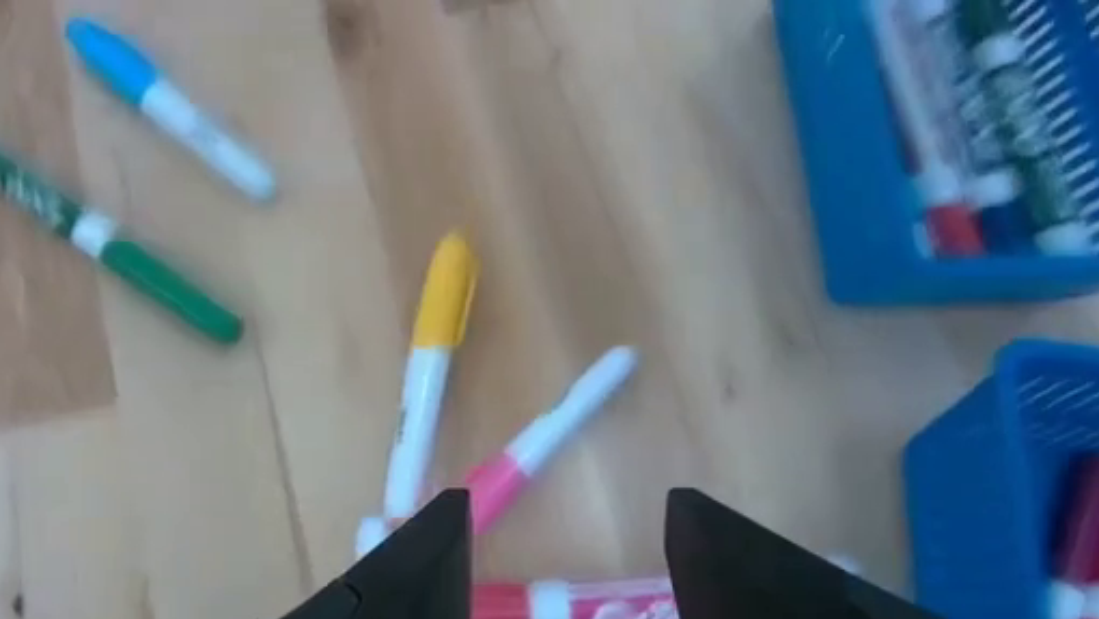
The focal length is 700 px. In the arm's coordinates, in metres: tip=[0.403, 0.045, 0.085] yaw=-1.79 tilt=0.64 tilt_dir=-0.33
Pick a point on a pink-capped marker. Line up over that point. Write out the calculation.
Pink-capped marker: at (544, 434)
Where the gripper would land: (510, 548)
Offset right in the image ≈ 0.009 m
Offset up in the image ≈ 0.033 m
Image right, in the arm's axes = (cos(yaw), sin(yaw)) = (cos(-1.79), sin(-1.79)) = (-0.217, -0.976)
Image up, in the arm's axes = (-sin(yaw), cos(yaw)) = (0.976, -0.217)
Move = offset right · image right + offset up · image up = 0.009 · (-0.217, -0.976) + 0.033 · (0.976, -0.217) = (0.030, -0.016) m
New position = tip + move = (0.403, 0.045) + (0.030, -0.016) = (0.433, 0.029) m
Distance to move = √(0.030² + (-0.016)²) = 0.034 m
Lined up already (within 0.02 m)? 0.034 ≥ 0.02, so no
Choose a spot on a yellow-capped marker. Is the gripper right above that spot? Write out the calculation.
Yellow-capped marker: at (425, 376)
Where the gripper would land: (510, 548)
Offset right in the image ≈ -0.026 m
Offset up in the image ≈ 0.048 m
Image right, in the arm's axes = (cos(yaw), sin(yaw)) = (cos(-1.79), sin(-1.79)) = (-0.217, -0.976)
Image up, in the arm's axes = (-sin(yaw), cos(yaw)) = (0.976, -0.217)
Move = offset right · image right + offset up · image up = -0.026 · (-0.217, -0.976) + 0.048 · (0.976, -0.217) = (0.052, 0.015) m
New position = tip + move = (0.403, 0.045) + (0.052, 0.015) = (0.455, 0.060) m
Distance to move = √(0.052² + 0.015²) = 0.054 m
Lined up (within 0.02 m)? 0.054 ≥ 0.02, so no
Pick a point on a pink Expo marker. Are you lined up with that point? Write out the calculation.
Pink Expo marker: at (565, 615)
Where the gripper would land: (510, 548)
Offset right in the image ≈ 0.013 m
Offset up in the image ≈ -0.018 m
Image right, in the arm's axes = (cos(yaw), sin(yaw)) = (cos(-1.79), sin(-1.79)) = (-0.217, -0.976)
Image up, in the arm's axes = (-sin(yaw), cos(yaw)) = (0.976, -0.217)
Move = offset right · image right + offset up · image up = 0.013 · (-0.217, -0.976) + (-0.018) · (0.976, -0.217) = (-0.020, -0.009) m
New position = tip + move = (0.403, 0.045) + (-0.020, -0.009) = (0.383, 0.036) m
Distance to move = √((-0.020)² + (-0.009)²) = 0.022 m
Lined up (within 0.02 m)? 0.022 ≥ 0.02, so no
